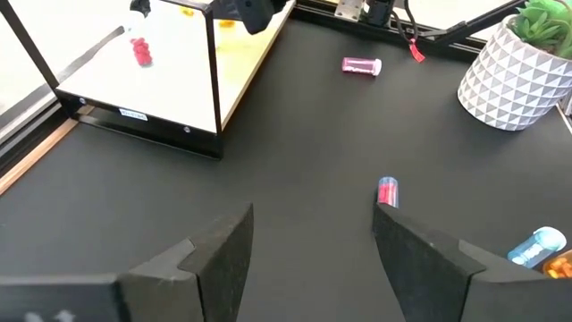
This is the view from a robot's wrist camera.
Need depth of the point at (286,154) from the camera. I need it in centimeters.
It's about 37.2 centimeters away.
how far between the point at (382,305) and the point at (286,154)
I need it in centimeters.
About 19.9 centimeters, straight-line.
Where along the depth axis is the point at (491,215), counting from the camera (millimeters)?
Estimated at 353 millimeters.
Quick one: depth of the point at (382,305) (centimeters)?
It's about 27.2 centimeters away.
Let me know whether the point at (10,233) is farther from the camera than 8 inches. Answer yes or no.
Yes
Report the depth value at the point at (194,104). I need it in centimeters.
It's about 34.1 centimeters away.
